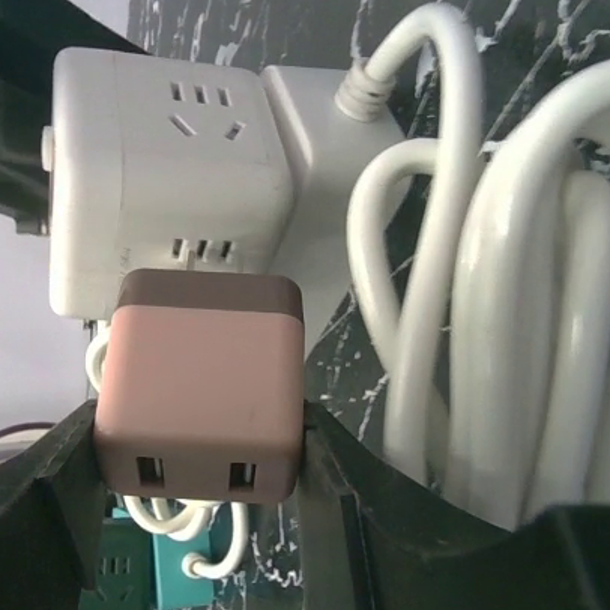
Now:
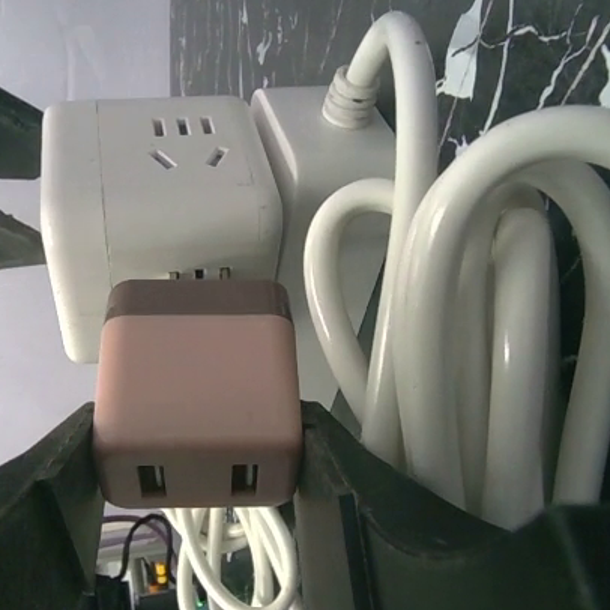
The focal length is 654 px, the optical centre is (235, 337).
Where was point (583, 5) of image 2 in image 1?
out of view
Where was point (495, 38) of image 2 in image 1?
out of view
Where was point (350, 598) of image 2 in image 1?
on the gripper
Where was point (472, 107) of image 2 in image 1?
out of view
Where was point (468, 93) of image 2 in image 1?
out of view
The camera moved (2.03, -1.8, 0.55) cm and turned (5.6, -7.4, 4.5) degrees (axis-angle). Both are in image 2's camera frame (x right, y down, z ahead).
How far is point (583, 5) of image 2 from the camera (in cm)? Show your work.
In image 1: out of view, so can't triangulate
Depth ≈ 10.6 cm
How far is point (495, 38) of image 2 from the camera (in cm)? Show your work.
In image 1: out of view, so can't triangulate
Depth ≈ 12.9 cm
